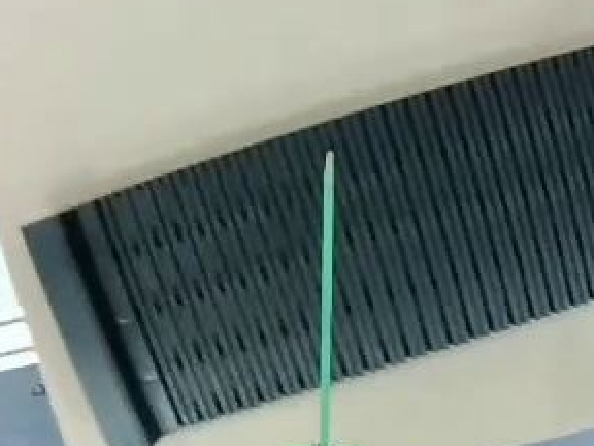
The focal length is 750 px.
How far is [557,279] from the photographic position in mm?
510

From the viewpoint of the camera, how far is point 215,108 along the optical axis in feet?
1.682

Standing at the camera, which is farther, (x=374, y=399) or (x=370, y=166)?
(x=374, y=399)

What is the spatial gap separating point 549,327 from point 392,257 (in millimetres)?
140

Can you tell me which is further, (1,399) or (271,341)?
(1,399)

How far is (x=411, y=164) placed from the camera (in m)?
0.499

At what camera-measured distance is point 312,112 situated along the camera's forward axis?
0.514 meters

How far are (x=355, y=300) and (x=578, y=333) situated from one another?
0.181 m

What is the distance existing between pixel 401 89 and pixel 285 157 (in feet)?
0.316

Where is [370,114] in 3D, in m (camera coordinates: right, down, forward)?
(0.049, -0.074, 0.494)

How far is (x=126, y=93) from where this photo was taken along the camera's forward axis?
51.0 cm

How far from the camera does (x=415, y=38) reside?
1.663 feet

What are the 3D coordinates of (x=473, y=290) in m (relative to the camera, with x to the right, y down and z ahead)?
(0.125, 0.047, 0.511)

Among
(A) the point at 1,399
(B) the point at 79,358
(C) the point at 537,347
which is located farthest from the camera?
(A) the point at 1,399

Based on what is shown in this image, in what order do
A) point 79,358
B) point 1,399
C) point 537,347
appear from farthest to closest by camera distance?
1. point 1,399
2. point 537,347
3. point 79,358

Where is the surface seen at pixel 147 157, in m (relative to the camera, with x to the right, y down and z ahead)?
(-0.106, -0.047, 0.517)

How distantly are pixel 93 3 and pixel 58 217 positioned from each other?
0.513 feet

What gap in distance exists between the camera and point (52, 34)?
0.503m

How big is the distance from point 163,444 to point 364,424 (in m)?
0.156

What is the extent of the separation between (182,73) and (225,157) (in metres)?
0.071

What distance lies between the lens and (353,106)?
513 millimetres

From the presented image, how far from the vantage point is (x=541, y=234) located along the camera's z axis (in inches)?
19.89
